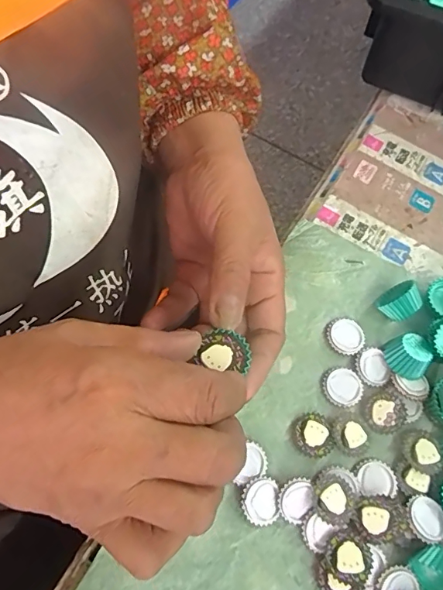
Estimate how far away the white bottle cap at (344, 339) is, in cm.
33.6
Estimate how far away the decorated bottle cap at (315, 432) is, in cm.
30.5
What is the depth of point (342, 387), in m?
0.318
